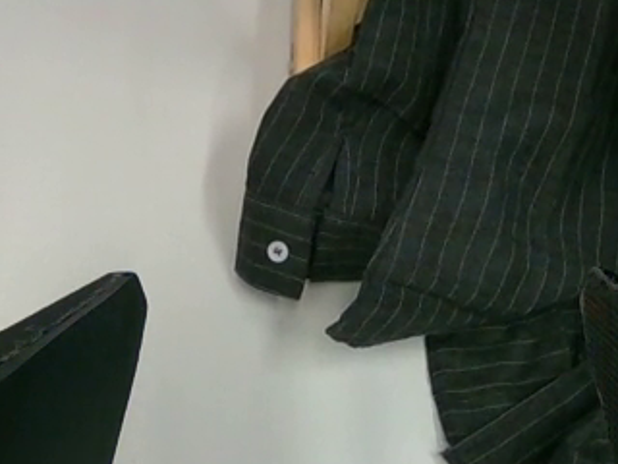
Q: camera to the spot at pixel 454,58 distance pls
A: 0.412 meters
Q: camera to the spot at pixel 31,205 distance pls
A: 0.456 meters
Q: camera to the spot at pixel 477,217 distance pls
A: 0.378 meters
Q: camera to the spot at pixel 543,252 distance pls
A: 0.389 meters
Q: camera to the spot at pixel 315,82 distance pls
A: 0.412 meters
